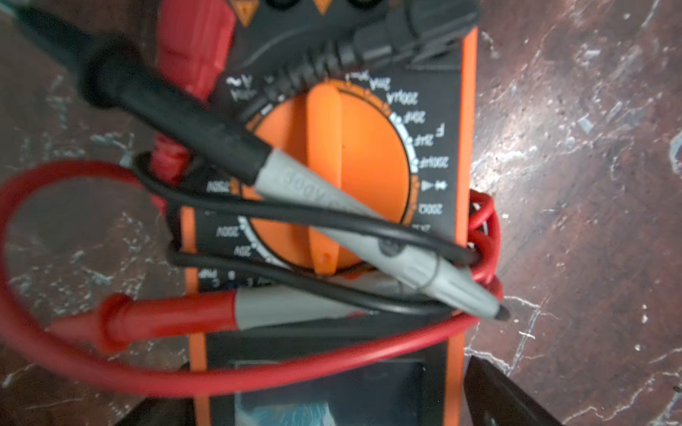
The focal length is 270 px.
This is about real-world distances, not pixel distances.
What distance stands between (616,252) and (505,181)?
0.213 feet

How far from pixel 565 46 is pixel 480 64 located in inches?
1.28

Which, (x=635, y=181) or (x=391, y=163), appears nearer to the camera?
(x=391, y=163)

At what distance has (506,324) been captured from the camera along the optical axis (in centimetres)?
12.9

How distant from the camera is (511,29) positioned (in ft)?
0.328

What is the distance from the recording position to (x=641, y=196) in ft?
0.392

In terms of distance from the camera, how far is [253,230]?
0.064 metres

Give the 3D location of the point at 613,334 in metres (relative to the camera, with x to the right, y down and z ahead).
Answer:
(0.134, 0.056, 0.135)

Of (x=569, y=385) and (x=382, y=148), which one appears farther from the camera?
(x=569, y=385)

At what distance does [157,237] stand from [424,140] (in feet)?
0.339

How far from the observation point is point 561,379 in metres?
0.139

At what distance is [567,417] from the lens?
145 millimetres

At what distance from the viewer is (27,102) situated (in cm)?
9.2

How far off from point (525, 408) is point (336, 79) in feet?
0.291

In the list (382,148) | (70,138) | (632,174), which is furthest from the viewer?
(632,174)

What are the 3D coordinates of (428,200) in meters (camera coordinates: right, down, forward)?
(0.021, -0.003, 0.067)

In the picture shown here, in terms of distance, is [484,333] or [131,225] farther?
[484,333]

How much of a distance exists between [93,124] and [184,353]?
0.092 m

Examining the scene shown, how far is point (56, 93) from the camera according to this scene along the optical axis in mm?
92

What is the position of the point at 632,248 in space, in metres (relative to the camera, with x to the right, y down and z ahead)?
(0.132, 0.015, 0.125)

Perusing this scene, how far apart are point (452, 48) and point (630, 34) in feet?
0.315

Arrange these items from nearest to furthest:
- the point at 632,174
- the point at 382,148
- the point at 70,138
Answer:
1. the point at 382,148
2. the point at 70,138
3. the point at 632,174

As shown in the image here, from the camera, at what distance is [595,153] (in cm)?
11.3
